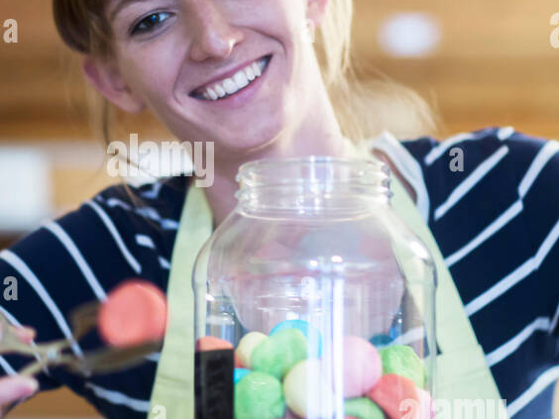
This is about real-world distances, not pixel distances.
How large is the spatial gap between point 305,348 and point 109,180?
140 centimetres

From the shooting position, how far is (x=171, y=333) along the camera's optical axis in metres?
1.07

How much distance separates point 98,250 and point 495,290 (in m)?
0.37

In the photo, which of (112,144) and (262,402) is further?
(112,144)

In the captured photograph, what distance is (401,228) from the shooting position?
919 millimetres

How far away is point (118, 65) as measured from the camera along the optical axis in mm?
1140

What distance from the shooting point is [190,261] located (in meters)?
1.12

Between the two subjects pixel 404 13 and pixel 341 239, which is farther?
pixel 404 13

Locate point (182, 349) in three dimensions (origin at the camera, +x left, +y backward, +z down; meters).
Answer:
(0.09, -1.06, 0.12)

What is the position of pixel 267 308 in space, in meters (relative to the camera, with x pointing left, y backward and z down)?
(0.01, -0.89, 0.07)

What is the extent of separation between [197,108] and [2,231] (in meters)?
1.53

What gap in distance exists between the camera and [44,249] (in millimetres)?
1107

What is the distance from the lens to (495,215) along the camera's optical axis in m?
1.10

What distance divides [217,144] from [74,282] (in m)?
0.19

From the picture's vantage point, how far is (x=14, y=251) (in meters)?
1.09

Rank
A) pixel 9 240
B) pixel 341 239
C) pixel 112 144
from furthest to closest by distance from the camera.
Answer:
pixel 9 240
pixel 112 144
pixel 341 239

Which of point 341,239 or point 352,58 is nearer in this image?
point 341,239

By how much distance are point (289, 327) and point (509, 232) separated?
1.30 feet

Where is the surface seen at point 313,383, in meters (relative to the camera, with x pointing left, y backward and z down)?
(-0.02, -0.72, 0.11)

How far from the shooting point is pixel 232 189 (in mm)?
1131

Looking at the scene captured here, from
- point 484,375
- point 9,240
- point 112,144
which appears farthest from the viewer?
point 9,240

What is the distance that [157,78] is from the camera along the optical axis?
1.06m

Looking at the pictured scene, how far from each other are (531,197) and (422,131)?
256 mm
